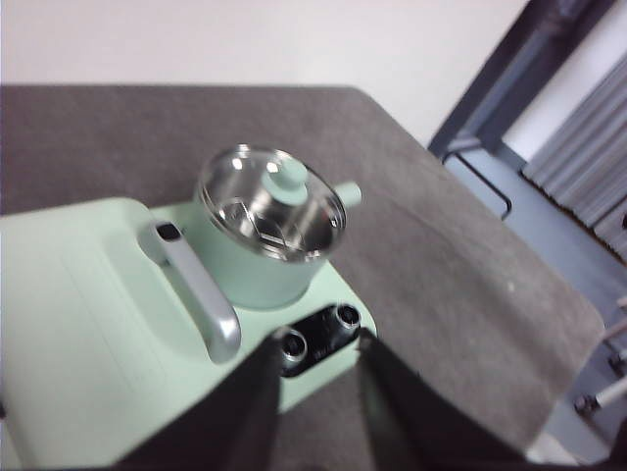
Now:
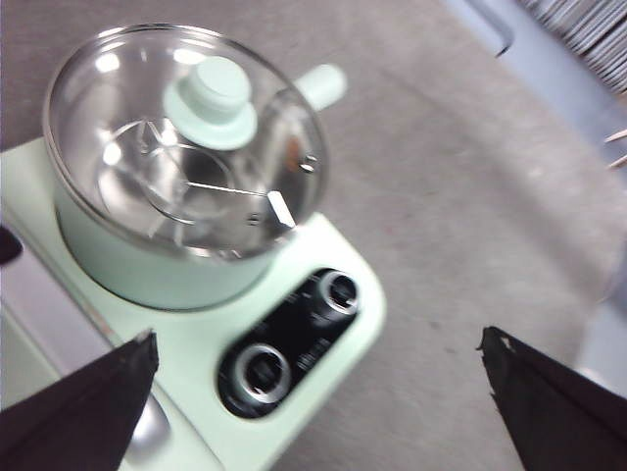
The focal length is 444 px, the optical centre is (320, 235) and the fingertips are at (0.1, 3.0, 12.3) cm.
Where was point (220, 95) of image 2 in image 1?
[292, 175]
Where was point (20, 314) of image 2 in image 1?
[179, 264]
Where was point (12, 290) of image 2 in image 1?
[175, 251]
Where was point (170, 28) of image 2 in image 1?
[270, 150]
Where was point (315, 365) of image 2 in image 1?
[324, 358]
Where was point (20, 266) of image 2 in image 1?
[180, 243]
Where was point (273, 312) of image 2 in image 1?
[302, 320]
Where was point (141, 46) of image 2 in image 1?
[252, 159]
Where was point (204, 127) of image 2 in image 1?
[281, 192]
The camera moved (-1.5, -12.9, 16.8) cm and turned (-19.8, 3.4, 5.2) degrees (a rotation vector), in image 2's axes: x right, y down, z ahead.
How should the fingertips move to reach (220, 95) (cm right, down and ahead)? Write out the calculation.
Match in image 1: (292, 175)
Lens distortion: small
Corrected for the turn = (292, 175) rotated by (19.8, -3.4, -5.2) degrees = (247, 8)
Parallax in y = 8 - 95 = -87 px
Pixels from centre = 8 - 235 = -227 px
Depth = (focal length × move down - pixels from centre × move ahead) / parallax = (444 × (-12.9) - (-227) × 16.8) / (-87) = (-5727.6 - (-3813.6)) / (-87) = -1914 / (-87) = 22.0 cm
Right of the camera = (x - centre x) × depth / focal length = (220 - 320) × 22.0 / 444 = -5.0 cm
Down from the camera = (y - centre y) × depth / focal length = (95 - 235) × 22.0 / 444 = -6.9 cm
From the fingertips = (right, down, depth) - fingertips = (-5.0, -6.9, 22.0) - (0.1, 3.0, 12.3) = (-5.1, -9.9, 9.7) cm
If I closed now, would that point be between the fingertips? no
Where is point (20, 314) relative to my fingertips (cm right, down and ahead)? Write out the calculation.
Match in image 1: (179, 264)
Lens distortion: small
Corrected for the turn = (179, 264) rotated by (19.8, -3.4, -5.2) degrees = (140, 121)
Parallax in y = 121 - 314 = -193 px
Pixels from centre = 121 - 235 = -114 px
Depth = (focal length × move down - pixels from centre × move ahead) / parallax = (444 × (-12.9) - (-114) × 16.8) / (-193) = (-5727.6 - (-1915.2)) / (-193) = -3812.4 / (-193) = 19.8 cm
Right of the camera = (x - centre x) × depth / focal length = (20 - 320) × 19.8 / 444 = -13.4 cm
Down from the camera = (y - centre y) × depth / focal length = (314 - 235) × 19.8 / 444 = 3.5 cm
From the fingertips = (right, down, depth) - fingertips = (-13.4, 3.5, 19.8) - (0.1, 3.0, 12.3) = (-13.5, 0.5, 7.5) cm
If I closed now, would that point be between the fingertips? no
